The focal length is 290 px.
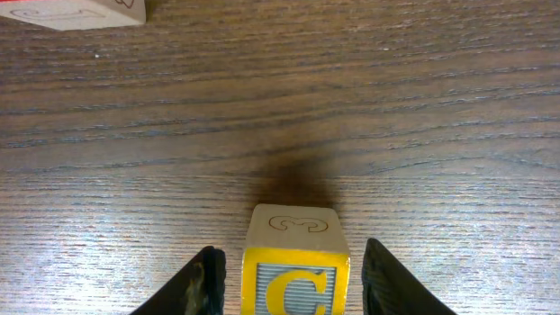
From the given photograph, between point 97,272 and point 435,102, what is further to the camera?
point 97,272

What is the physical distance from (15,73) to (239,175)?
0.09 meters

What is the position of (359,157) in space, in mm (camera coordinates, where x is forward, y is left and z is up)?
(103, -28, 0)

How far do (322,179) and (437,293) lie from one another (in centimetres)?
6.7

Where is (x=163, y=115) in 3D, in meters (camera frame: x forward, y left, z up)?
(0.103, 0.041, 0.015)

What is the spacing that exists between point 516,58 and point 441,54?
2.4 cm

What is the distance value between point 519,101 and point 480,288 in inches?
2.86

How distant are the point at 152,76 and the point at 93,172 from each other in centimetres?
4.3

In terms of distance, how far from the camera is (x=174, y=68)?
0.324 ft

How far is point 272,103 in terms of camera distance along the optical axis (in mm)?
100

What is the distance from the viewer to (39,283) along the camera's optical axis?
121 mm

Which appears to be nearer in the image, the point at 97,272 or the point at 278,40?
the point at 278,40

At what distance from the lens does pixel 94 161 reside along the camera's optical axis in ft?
0.35

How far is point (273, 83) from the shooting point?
0.323 ft

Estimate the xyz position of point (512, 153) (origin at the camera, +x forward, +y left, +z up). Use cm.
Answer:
(10.0, -8.1, 0.1)

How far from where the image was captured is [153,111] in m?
0.10

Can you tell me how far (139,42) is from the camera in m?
0.10

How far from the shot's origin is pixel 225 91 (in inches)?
3.93

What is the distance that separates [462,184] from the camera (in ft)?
0.34

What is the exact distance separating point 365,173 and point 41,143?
119 millimetres
